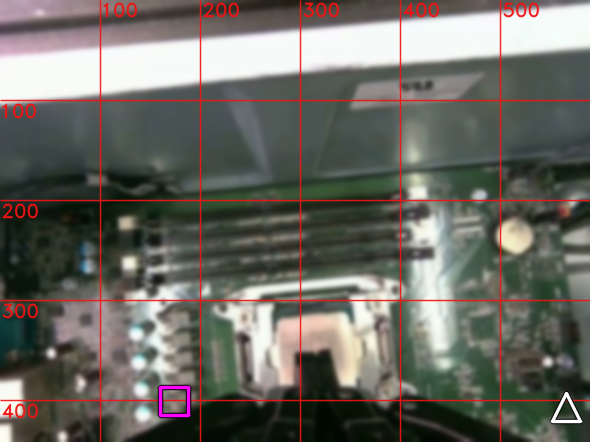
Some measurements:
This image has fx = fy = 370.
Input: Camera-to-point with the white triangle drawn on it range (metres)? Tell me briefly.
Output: Close to 0.196 m.
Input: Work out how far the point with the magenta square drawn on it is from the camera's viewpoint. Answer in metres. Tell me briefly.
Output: Estimated at 0.193 m.
